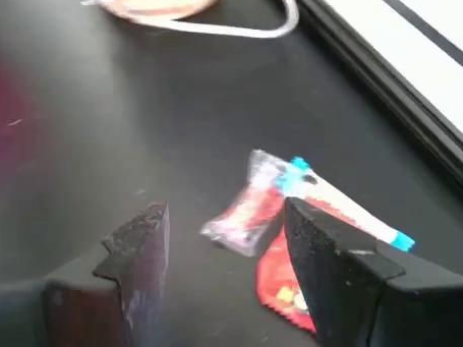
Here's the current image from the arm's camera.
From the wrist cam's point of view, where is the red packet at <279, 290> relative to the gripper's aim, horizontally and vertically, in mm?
Move the gripper 44 mm to the right and 91 mm down.
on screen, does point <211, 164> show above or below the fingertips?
In the image, point <211, 164> is above the fingertips.
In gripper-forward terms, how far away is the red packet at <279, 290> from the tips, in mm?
68 mm from the fingertips.
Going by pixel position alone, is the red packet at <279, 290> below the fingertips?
Yes.
